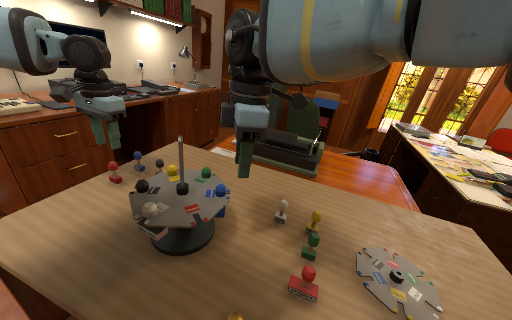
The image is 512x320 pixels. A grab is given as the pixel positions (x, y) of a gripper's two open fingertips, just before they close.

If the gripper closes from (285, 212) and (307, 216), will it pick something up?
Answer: No

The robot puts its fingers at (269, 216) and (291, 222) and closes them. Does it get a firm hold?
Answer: No

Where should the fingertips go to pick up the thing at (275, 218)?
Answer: [[270, 205], [293, 217]]

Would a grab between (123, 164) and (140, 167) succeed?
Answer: No

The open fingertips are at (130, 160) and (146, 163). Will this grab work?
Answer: Yes

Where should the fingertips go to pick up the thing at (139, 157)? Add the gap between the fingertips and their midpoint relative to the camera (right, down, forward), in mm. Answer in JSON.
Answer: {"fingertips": [[126, 164], [149, 158]], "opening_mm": 67, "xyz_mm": [-374, 4, 636]}

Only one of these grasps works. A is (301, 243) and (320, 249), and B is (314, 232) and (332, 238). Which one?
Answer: A

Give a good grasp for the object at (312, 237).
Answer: [[300, 236], [324, 257]]

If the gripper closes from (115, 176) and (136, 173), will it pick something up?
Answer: No

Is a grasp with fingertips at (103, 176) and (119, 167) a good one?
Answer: Yes

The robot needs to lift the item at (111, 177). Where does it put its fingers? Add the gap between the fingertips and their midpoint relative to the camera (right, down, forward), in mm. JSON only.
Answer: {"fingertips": [[106, 177], [121, 167]], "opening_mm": 62, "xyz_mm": [-404, 35, 569]}

